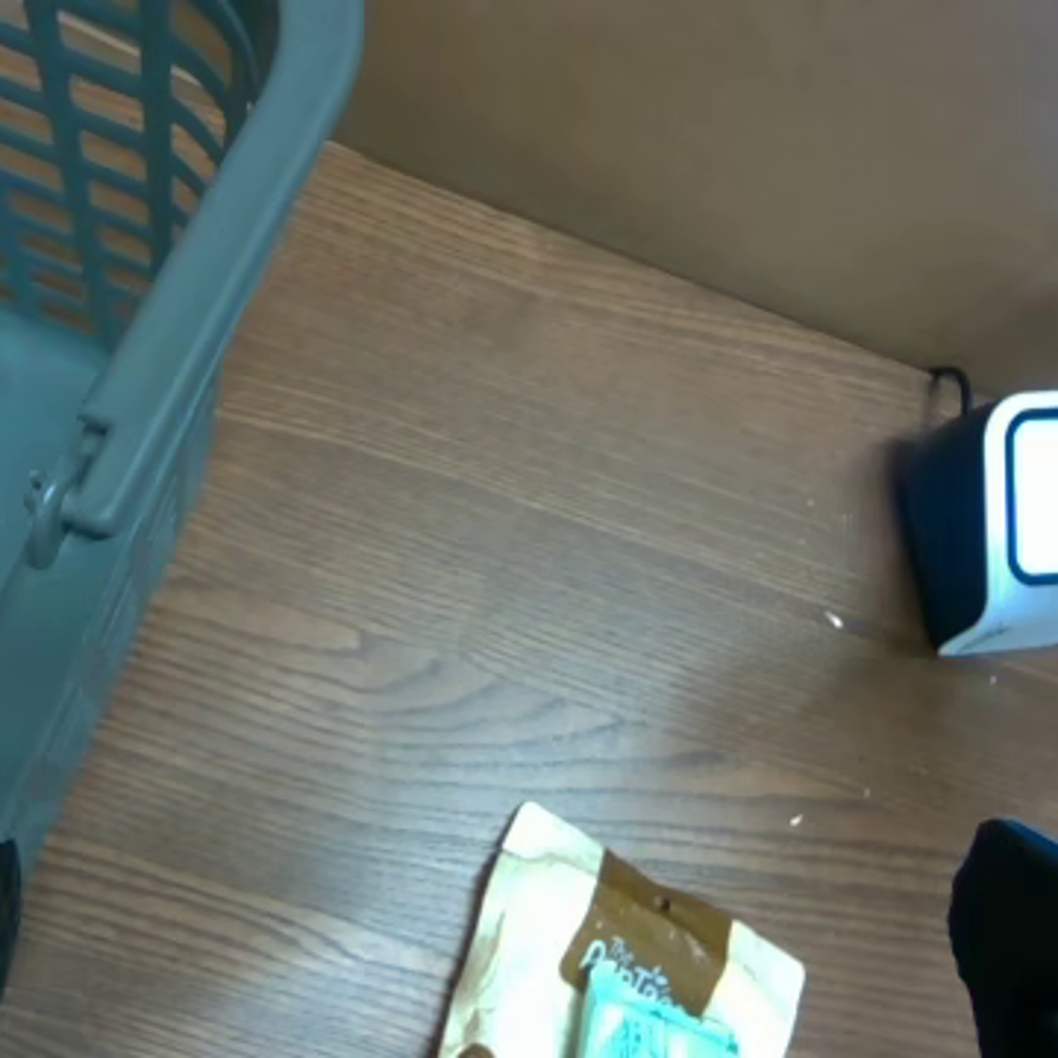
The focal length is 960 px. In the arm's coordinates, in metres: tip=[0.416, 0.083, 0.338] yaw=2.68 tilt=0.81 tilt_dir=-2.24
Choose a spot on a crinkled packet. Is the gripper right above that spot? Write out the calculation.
Crinkled packet: at (571, 915)
Where the gripper would land: (288, 859)
Gap right in the image ≈ 0.122 m
Gap up in the image ≈ -0.022 m
Image right, in the arm's axes = (cos(yaw), sin(yaw)) = (cos(2.68), sin(2.68)) = (-0.895, 0.445)
Image up, in the arm's axes = (-sin(yaw), cos(yaw)) = (-0.445, -0.895)
Move = gap right × image right + gap up × image up = 0.122 × (-0.895, 0.445) + (-0.022) × (-0.445, -0.895) = (-0.099, 0.074) m
New position = tip + move = (0.416, 0.083) + (-0.099, 0.074) = (0.317, 0.157) m
Distance to move = √((-0.099)² + 0.074²) = 0.124 m
Lined up (within 0.02 m)? 0.124 ≥ 0.02, so no
